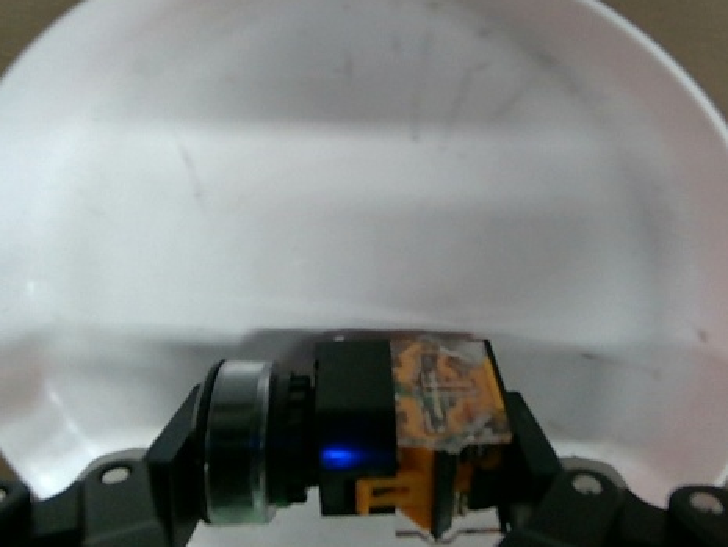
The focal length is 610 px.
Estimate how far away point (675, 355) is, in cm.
14.9
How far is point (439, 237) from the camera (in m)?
0.144
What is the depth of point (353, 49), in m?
0.127
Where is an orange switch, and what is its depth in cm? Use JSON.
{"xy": [409, 411], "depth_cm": 12.5}
